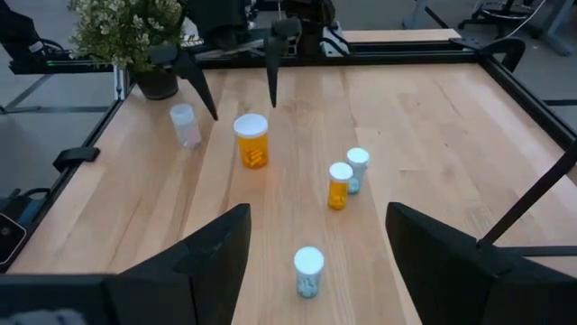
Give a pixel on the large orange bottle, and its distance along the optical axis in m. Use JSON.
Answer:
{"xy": [251, 140], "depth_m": 0.378}

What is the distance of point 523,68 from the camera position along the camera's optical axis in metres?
2.273

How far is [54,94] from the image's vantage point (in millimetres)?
2149

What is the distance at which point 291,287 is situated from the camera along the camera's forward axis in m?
0.298

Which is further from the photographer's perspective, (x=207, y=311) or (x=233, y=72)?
(x=233, y=72)

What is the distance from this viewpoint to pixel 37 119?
1939 millimetres

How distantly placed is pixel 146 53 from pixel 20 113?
7.467ft

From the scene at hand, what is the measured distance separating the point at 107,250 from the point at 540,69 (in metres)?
3.011

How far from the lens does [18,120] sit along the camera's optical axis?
1.934 metres

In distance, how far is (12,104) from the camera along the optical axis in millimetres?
2056

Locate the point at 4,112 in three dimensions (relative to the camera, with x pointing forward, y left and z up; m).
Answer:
(1.987, 1.953, 0.356)

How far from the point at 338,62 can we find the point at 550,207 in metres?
0.434

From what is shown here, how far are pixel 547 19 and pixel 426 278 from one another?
3.603m

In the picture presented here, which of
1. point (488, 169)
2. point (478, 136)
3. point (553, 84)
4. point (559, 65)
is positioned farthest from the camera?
point (559, 65)

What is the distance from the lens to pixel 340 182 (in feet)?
1.066

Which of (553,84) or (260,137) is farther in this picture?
(553,84)

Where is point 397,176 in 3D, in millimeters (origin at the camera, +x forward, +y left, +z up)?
(401, -148, -17)

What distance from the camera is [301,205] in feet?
1.215
